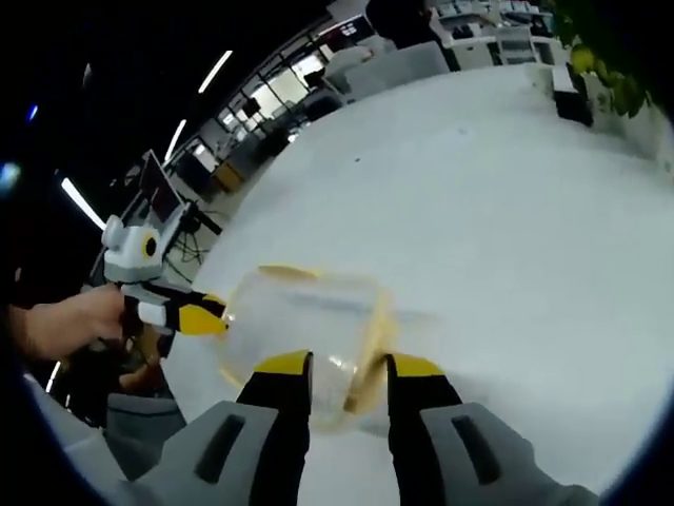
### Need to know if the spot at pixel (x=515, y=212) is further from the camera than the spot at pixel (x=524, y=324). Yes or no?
yes

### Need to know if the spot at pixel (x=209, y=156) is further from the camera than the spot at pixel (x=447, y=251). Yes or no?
yes

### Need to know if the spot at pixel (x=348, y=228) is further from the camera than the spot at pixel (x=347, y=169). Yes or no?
no

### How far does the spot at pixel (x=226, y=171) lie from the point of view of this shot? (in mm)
4301 millimetres

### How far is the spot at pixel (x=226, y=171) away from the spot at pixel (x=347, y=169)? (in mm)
5065 millimetres

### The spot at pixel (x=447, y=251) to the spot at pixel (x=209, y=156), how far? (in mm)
6301 millimetres

